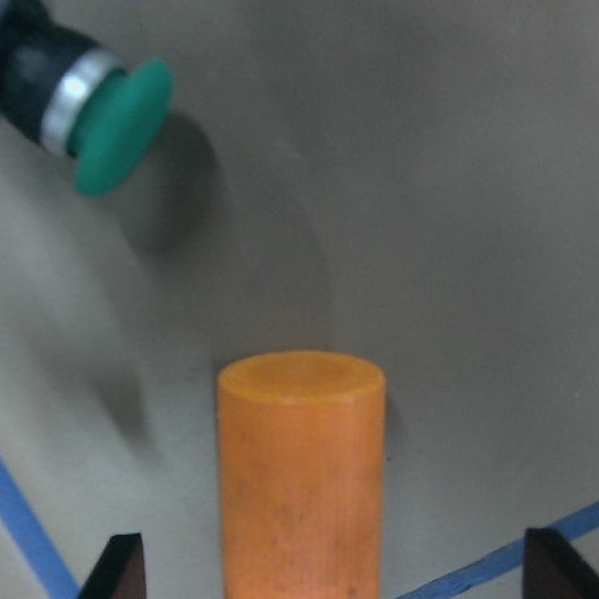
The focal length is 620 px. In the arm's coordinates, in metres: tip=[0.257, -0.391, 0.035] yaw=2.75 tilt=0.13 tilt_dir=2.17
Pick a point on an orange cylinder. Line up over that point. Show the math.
Orange cylinder: at (301, 413)
Going straight down, the gripper lands at: (327, 543)
Error right in the picture ≈ -0.006 m
Error up in the picture ≈ 0.036 m
Picture right, in the arm's axes = (cos(yaw), sin(yaw)) = (cos(2.75), sin(2.75)) = (-0.924, 0.382)
Picture up, in the arm's axes = (-sin(yaw), cos(yaw)) = (-0.382, -0.924)
Move = error right × picture right + error up × picture up = -0.006 × (-0.924, 0.382) + 0.036 × (-0.382, -0.924) = (-0.008, -0.036) m
Target = tip + move = (0.257, -0.391) + (-0.008, -0.036) = (0.249, -0.427) m
Length of the move = √((-0.008)² + (-0.036)²) = 0.037 m
Already lined up (within 0.02 m)? 0.037 ≥ 0.02, so no
